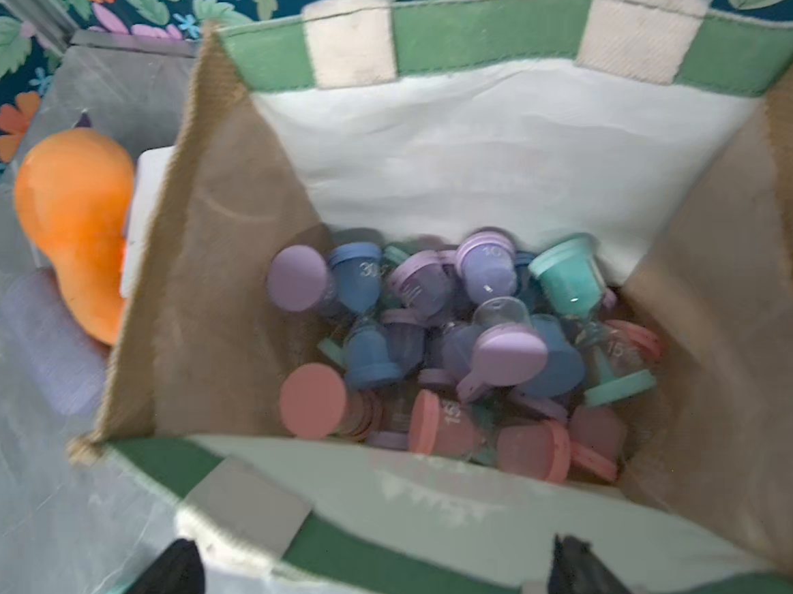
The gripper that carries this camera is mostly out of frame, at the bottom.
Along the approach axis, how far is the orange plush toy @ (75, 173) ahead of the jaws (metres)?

0.346 meters

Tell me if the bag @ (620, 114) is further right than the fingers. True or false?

True

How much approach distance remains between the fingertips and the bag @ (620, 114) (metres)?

0.159 meters

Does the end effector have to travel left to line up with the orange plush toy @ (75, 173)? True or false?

True

